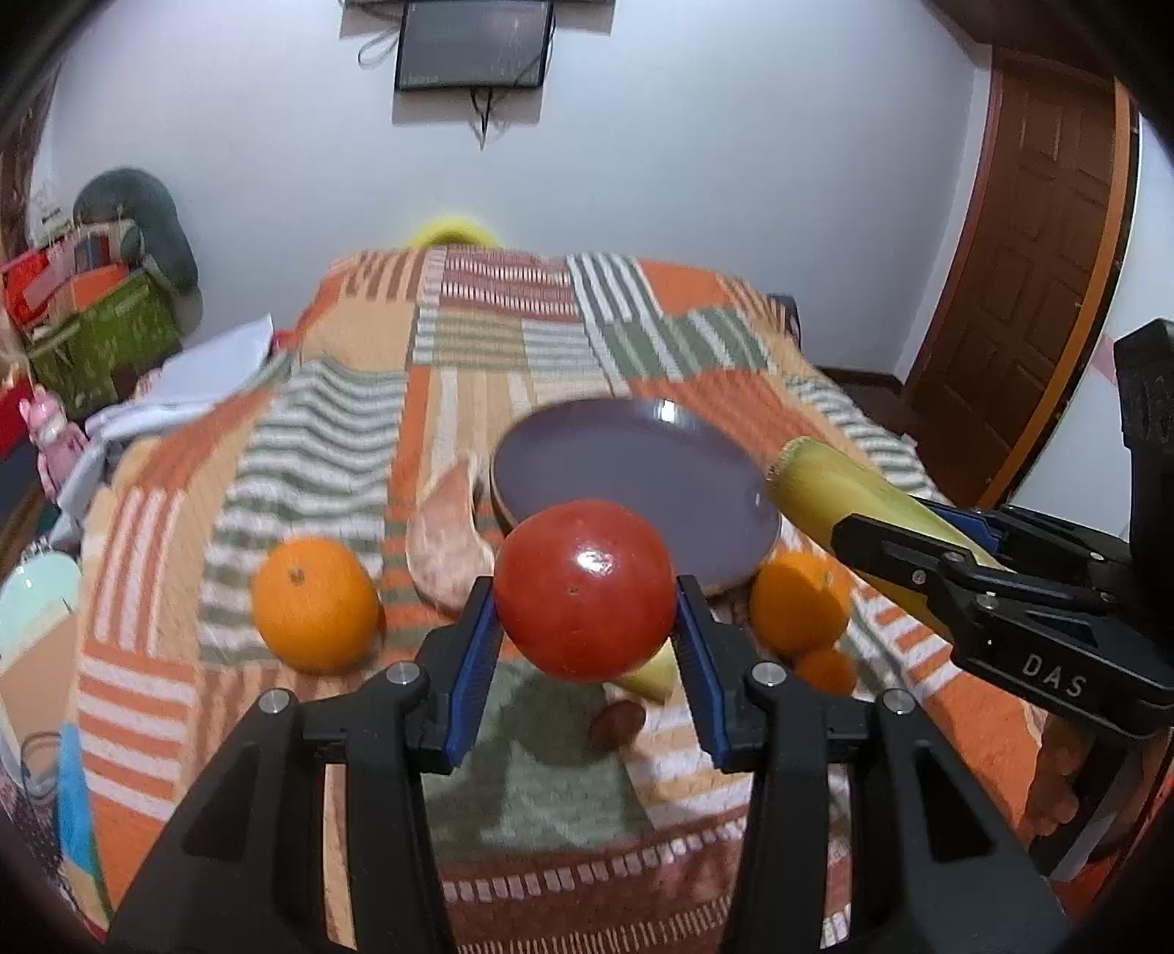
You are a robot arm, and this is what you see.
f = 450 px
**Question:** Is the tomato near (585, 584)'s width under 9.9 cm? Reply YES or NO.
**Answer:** YES.

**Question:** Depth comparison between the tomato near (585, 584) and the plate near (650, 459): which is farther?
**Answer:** plate

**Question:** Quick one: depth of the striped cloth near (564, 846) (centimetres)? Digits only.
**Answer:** 13.2

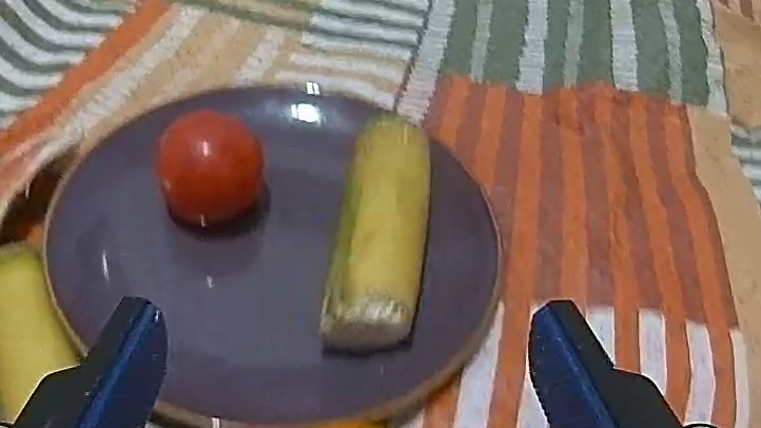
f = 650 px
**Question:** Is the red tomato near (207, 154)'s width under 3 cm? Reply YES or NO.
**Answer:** NO.

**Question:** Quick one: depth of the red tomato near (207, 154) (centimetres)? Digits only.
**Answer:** 26.7

